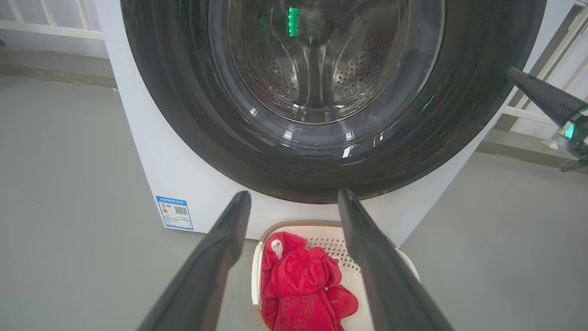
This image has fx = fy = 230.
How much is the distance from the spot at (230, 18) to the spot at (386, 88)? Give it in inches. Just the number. 9.5
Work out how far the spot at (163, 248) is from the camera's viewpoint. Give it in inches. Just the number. 20.8
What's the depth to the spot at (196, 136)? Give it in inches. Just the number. 13.5
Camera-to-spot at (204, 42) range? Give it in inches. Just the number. 11.6
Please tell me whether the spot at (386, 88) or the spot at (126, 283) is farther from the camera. spot at (126, 283)
